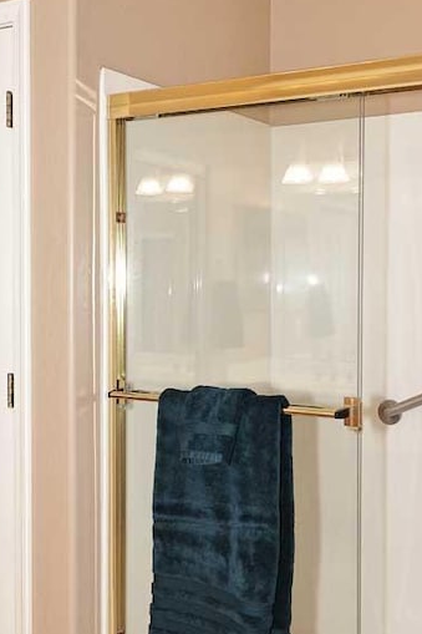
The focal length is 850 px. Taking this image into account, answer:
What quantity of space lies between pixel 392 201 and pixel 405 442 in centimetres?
76

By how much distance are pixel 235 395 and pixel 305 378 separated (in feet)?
0.54

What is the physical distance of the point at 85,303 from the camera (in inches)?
82.9

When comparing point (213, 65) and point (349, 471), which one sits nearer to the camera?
point (349, 471)

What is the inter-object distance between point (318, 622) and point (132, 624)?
1.69 ft

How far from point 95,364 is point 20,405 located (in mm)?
209

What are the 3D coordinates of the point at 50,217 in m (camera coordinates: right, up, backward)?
(-0.39, 0.24, -2.09)

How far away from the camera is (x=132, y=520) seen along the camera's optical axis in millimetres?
2192

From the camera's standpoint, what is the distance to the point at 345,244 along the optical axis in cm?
189

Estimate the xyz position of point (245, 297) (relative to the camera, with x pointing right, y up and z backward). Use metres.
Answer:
(0.08, 0.05, -2.02)

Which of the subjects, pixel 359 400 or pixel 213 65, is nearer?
pixel 359 400

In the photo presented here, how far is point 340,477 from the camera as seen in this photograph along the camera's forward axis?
1905 mm

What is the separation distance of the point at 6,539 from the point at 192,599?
52 cm

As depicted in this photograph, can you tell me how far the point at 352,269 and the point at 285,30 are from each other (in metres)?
1.30

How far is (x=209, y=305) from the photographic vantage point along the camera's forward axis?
2071mm

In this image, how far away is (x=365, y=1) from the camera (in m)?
2.68

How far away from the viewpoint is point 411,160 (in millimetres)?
2568

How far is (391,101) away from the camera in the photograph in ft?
7.51

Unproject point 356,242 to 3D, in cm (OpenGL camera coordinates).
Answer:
(33, 17, -190)

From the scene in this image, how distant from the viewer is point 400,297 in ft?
8.66
